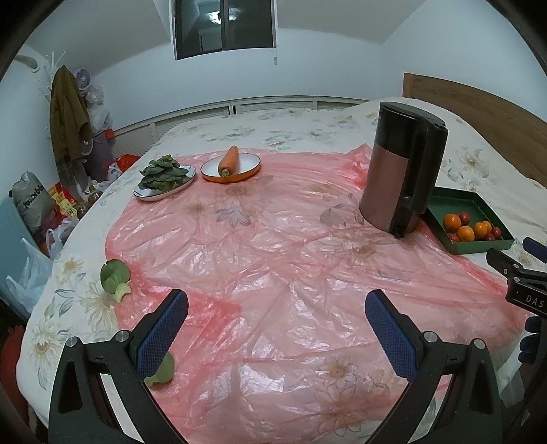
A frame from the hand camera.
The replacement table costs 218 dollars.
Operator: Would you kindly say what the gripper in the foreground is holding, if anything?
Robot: Nothing, it looks empty.
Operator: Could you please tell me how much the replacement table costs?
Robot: 218 dollars
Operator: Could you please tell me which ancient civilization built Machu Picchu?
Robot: Machu Picchu was built by the Inca civilization.
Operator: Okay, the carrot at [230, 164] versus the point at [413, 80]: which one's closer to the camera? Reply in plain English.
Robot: The carrot at [230, 164], I think.
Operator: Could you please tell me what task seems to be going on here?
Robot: A robot seems to be sorting or moving produce on a table.
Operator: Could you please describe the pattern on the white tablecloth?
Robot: The white tablecloth has a floral pattern.
